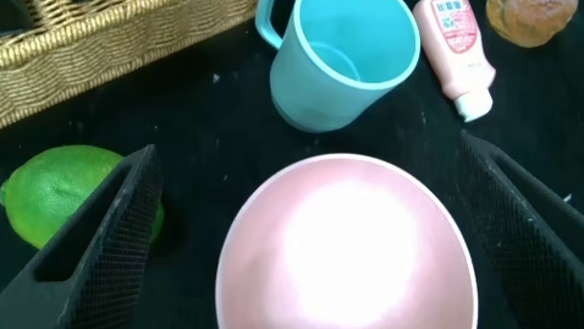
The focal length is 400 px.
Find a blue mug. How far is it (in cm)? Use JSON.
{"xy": [348, 47], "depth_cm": 29.7}
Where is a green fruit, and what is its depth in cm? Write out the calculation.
Pixel: (47, 187)
Endpoints: (12, 227), (85, 146)
Span in the image = sqrt((85 - 12)**2 + (227 - 146)**2) = 109 px
Real span ~ 5.4 cm
Depth = focal length * real span / span in the image = 400 * 5.4 / 109 = 19.8 cm
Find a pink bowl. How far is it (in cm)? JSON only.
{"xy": [348, 294], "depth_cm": 27.2}
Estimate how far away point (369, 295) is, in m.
0.272
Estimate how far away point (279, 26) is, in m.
0.331
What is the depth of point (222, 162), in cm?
28.7
